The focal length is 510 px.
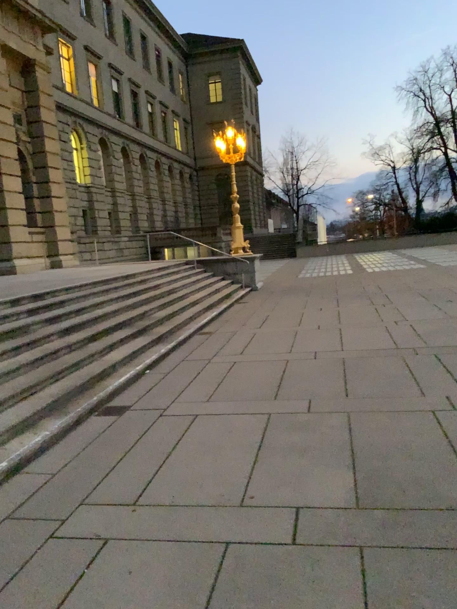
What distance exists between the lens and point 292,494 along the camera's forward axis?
3348 mm

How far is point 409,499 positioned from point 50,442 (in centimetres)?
306

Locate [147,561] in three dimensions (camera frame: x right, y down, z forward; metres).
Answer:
(-0.44, 1.45, 2.79)

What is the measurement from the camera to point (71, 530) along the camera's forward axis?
3.15m

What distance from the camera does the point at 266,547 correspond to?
9.23 feet

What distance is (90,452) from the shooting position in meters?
4.33

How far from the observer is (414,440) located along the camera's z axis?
156 inches

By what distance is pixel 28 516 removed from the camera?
3.37 m

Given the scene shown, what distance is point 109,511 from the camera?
3342mm

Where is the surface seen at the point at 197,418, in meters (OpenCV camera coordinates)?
(-0.29, 1.17, 4.90)

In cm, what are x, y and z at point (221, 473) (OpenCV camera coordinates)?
(-4, 130, 374)

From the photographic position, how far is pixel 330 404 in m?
4.92

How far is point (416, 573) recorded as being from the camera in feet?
8.16

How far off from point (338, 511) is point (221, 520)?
717mm
